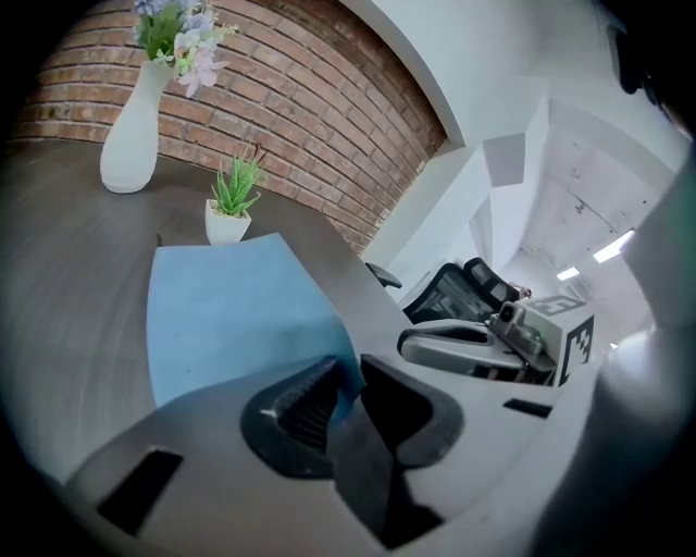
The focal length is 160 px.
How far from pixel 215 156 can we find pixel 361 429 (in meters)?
0.70

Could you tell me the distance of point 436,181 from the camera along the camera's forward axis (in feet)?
2.21

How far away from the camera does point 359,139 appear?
20.27 inches

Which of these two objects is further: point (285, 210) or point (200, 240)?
point (285, 210)

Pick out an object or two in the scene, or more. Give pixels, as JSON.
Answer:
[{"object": "brick wall", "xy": [273, 121]}]

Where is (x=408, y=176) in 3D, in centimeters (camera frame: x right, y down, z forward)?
(29.9, -51.2, 72.6)

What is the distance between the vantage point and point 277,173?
482 millimetres

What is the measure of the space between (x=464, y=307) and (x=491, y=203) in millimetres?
843

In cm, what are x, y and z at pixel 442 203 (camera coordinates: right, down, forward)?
(44.0, -35.1, 67.8)

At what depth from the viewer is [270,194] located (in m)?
0.48

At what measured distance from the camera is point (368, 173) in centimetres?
63.2

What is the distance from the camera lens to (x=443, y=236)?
865mm

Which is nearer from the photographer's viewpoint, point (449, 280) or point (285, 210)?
point (285, 210)

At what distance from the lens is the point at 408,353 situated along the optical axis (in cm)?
12.4

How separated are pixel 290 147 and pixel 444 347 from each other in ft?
2.12

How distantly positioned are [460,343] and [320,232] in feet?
1.42

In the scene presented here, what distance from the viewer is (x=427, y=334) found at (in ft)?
0.42
